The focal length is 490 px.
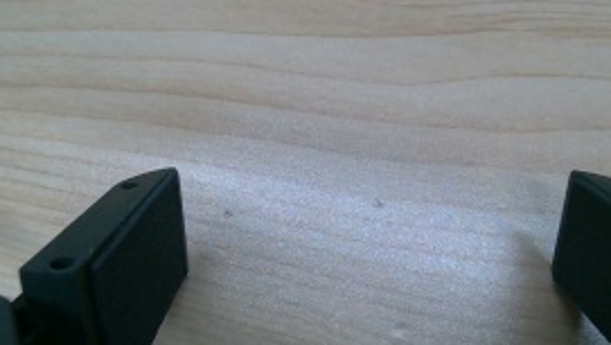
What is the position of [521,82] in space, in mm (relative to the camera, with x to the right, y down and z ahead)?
(56, -23, 124)

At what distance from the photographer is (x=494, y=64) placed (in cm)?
12.7

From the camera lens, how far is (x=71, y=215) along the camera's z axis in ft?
0.363

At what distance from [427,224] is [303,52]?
0.056 meters

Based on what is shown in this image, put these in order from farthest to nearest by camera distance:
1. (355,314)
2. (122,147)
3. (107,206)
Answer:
1. (122,147)
2. (355,314)
3. (107,206)

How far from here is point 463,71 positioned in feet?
0.413

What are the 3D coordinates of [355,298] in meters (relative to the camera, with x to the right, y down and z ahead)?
(0.010, 0.026, 0.099)

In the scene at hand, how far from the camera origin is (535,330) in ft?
0.310

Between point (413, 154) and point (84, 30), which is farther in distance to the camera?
point (84, 30)

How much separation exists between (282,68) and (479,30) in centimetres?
5.5

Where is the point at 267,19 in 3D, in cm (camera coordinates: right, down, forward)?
(-1.0, -4.2, 13.7)

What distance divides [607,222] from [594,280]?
0.41 inches

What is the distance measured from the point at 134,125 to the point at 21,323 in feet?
0.219

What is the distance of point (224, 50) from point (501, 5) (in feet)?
0.258

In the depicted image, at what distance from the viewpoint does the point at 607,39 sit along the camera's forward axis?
129mm

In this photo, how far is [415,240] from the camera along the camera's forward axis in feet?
0.343

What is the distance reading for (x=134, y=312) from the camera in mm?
72

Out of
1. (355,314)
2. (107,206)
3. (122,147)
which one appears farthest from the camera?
(122,147)

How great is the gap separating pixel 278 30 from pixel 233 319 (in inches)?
3.04

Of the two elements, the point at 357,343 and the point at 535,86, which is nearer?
the point at 357,343

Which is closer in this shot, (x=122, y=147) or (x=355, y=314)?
(x=355, y=314)

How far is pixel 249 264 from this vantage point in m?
0.103

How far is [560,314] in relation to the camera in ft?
0.314
